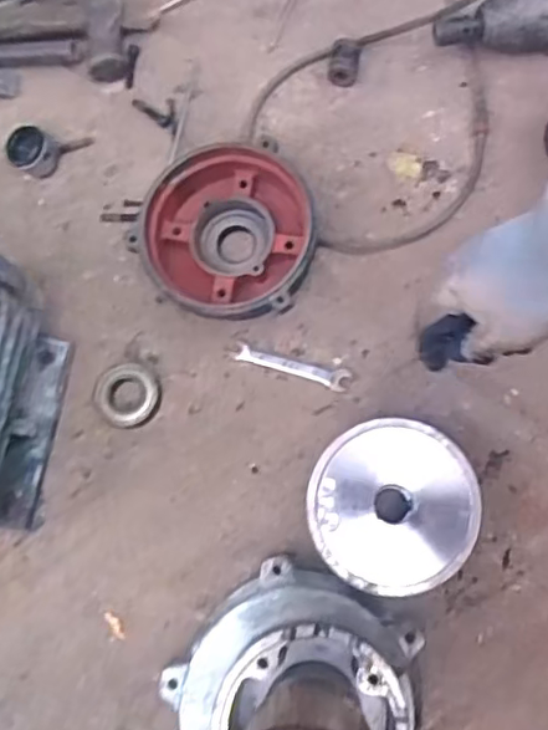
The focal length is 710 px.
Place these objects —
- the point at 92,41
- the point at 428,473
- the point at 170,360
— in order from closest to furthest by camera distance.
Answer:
the point at 428,473 < the point at 170,360 < the point at 92,41

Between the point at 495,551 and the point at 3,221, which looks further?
the point at 3,221

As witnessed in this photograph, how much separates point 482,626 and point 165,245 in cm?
45.3

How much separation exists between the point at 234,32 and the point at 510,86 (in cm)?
31.5

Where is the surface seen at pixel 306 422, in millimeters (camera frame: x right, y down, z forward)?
(30, 53, 655)

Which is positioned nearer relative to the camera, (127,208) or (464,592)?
(464,592)

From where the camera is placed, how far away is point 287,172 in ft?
2.179

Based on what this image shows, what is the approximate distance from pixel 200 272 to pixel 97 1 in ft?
1.089

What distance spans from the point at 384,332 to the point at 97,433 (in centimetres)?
28.7

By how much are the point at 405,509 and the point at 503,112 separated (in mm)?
442

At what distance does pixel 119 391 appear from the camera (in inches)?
26.66

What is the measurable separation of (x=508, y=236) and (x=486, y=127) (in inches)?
11.91

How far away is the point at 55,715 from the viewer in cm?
61.5

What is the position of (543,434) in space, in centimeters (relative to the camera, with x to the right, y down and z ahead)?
(24.7, 6.4, 63.8)

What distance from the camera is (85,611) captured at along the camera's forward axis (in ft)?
2.078

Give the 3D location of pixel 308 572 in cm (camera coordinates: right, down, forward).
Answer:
(3.0, 17.9, 61.3)

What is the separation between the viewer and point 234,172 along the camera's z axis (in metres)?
0.695

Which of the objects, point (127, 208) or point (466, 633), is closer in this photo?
point (466, 633)

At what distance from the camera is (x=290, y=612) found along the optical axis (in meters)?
0.565

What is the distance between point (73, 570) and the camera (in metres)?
0.644

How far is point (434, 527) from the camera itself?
57.9 cm

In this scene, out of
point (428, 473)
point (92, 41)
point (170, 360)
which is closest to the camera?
point (428, 473)

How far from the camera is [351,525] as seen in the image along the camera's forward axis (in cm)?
58.3
